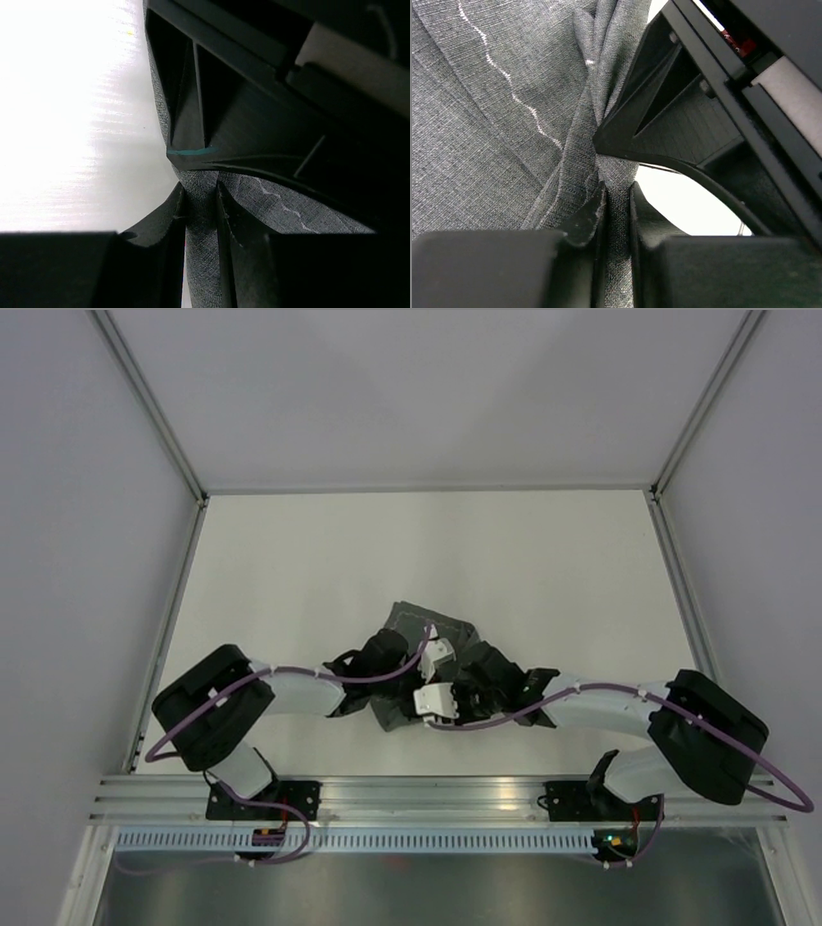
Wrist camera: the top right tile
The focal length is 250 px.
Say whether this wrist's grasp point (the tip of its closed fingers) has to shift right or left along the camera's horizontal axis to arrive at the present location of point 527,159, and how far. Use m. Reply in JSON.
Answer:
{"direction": "left", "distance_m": 0.051}

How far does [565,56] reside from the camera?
160mm

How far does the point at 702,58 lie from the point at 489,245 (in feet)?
0.25

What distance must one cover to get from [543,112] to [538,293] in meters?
0.13

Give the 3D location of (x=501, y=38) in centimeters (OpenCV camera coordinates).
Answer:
(-6.9, -6.8, 14.5)

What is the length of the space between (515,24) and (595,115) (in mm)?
72

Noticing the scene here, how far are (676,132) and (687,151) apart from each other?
0.01 metres

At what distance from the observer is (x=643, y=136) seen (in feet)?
0.36

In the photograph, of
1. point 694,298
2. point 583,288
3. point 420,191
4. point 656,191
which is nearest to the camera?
point 694,298

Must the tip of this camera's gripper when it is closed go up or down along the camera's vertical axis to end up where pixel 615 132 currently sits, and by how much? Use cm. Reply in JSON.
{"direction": "up", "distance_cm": 3.0}

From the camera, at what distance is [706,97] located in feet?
0.29

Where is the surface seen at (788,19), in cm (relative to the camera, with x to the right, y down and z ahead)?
(3.7, -3.0, 5.4)

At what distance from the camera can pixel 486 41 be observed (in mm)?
140

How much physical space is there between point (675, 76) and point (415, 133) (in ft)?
0.43

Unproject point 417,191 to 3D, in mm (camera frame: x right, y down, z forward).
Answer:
(-103, 18, 125)

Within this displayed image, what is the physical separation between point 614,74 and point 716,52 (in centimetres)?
8.6

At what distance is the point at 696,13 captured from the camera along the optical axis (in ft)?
0.27

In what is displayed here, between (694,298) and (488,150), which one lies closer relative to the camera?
(694,298)

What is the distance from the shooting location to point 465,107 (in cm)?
13.6

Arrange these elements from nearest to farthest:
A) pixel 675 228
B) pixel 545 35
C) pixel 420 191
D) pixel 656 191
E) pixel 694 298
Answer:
pixel 694 298, pixel 675 228, pixel 420 191, pixel 545 35, pixel 656 191

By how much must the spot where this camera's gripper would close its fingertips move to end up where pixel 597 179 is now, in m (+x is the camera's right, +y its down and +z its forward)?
(-0.012, -0.003, 0.004)

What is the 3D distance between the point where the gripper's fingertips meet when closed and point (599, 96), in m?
0.06

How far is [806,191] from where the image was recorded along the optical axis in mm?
49

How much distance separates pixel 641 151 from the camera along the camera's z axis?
10.8 cm

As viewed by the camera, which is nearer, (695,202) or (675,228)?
(675,228)

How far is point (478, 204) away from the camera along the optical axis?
0.13 meters

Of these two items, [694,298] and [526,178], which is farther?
[526,178]
